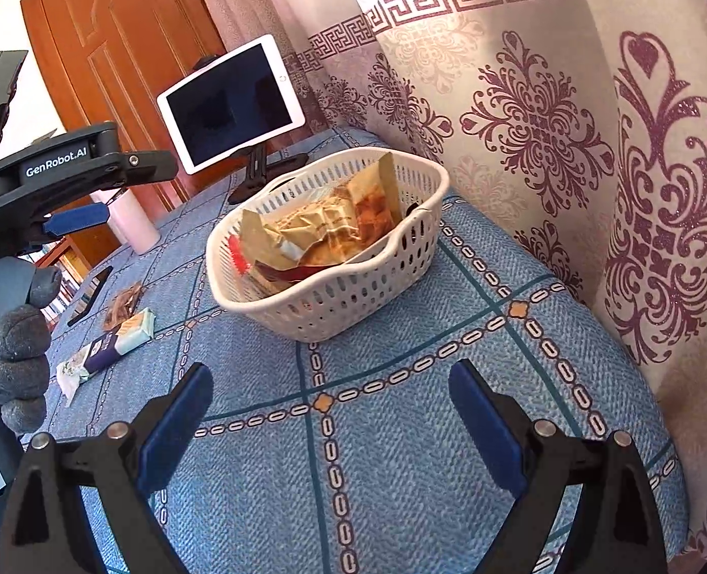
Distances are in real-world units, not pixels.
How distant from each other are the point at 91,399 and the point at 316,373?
0.284 m

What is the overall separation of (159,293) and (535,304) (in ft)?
1.360

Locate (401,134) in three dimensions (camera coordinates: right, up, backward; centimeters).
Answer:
(8.0, 24.4, -45.6)

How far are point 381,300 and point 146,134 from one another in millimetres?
1177

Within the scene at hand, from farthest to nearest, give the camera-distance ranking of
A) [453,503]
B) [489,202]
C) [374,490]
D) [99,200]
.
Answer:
[99,200]
[489,202]
[374,490]
[453,503]

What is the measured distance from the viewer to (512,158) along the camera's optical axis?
0.225 meters

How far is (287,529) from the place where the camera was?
0.122m

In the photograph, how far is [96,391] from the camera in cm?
25.1

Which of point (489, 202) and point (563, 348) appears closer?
point (563, 348)

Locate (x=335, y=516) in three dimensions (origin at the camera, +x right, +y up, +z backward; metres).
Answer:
(-0.007, -0.112, -0.122)

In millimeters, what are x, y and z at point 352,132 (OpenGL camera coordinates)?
(1, 292, -540)

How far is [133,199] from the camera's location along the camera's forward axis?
0.468 meters

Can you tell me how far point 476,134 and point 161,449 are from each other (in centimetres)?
28.3

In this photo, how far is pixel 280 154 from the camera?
0.624 metres

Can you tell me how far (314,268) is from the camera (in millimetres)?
163

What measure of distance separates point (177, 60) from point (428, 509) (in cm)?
125.3

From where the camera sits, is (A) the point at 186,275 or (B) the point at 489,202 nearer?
(B) the point at 489,202

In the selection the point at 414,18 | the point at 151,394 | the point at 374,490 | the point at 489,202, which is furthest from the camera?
the point at 489,202

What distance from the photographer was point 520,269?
17.8 centimetres

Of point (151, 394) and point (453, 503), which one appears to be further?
point (151, 394)

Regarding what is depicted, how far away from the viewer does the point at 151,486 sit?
55 millimetres

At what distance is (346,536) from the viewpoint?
0.112 meters

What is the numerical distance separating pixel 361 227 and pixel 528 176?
0.572ft
